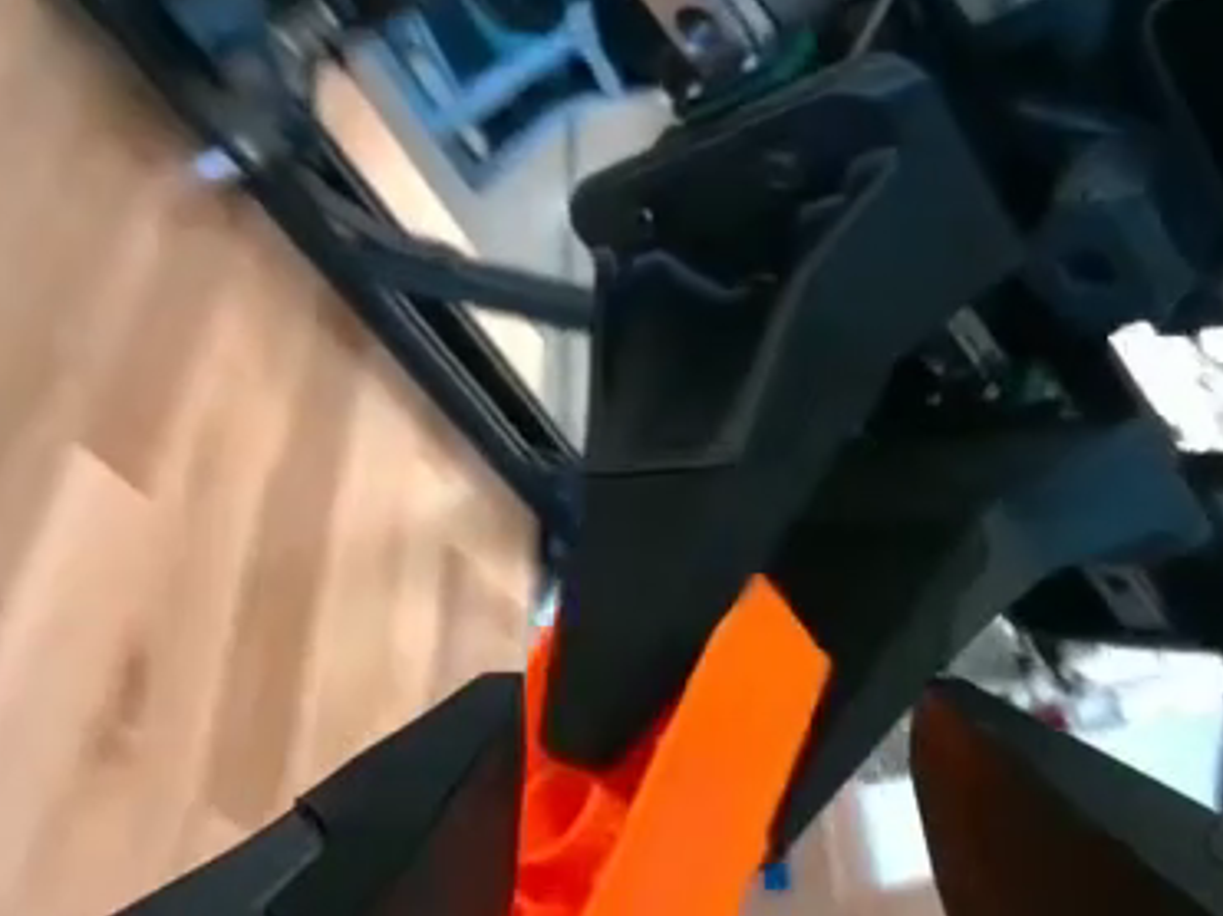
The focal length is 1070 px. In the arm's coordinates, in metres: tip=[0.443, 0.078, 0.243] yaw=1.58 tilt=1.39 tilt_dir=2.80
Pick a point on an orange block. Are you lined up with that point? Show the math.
Orange block: pixel (644, 831)
Going straight down, the gripper lands at: (660, 754)
Offset right in the image ≈ 0.003 m
Offset up in the image ≈ -0.007 m
Image right, in the arm's axes = (cos(yaw), sin(yaw)) = (cos(1.58), sin(1.58)) = (-0.009, 1.000)
Image up, in the arm's axes = (-sin(yaw), cos(yaw)) = (-1.000, -0.009)
Move = offset right · image right + offset up · image up = 0.003 · (-0.009, 1.000) + (-0.007) · (-1.000, -0.009) = (0.007, 0.003) m
Target = tip + move = (0.443, 0.078) + (0.007, 0.003) = (0.450, 0.081) m
Distance to move = √(0.007² + 0.003²) = 0.008 m
Lined up (within 0.02 m)? 0.008 < 0.02, so yes
